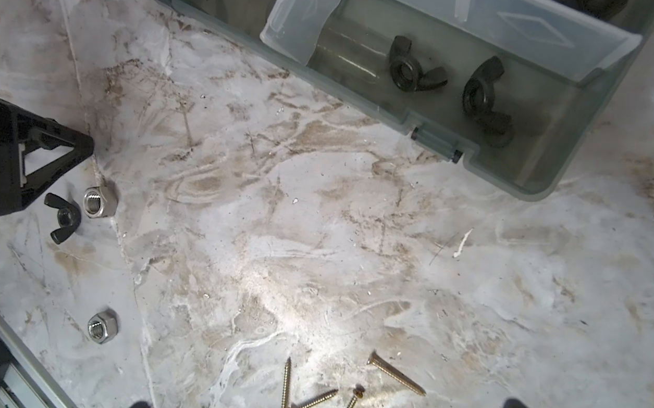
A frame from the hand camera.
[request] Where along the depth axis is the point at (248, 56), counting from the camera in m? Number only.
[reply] 0.252
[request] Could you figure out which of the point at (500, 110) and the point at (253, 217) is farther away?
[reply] point at (253, 217)
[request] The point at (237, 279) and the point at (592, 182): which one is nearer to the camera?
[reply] point at (592, 182)
